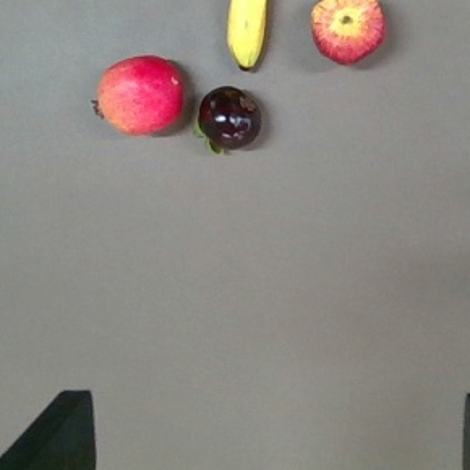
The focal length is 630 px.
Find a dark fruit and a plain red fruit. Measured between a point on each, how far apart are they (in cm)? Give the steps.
Dark fruit: pixel (227, 112), depth ≈ 58.6 cm
Plain red fruit: pixel (141, 93), depth ≈ 57.7 cm
Offset in the image plane ≈ 8.0 cm
Depth offset = 58.6 - 57.7 = 0.9 cm
Total distance = sqrt(offset in the image plane^2 + depth offset^2) = sqrt(8.0^2 + 0.9^2) = 8.1 cm
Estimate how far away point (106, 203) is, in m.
0.659
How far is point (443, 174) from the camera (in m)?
0.633
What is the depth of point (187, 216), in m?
0.656
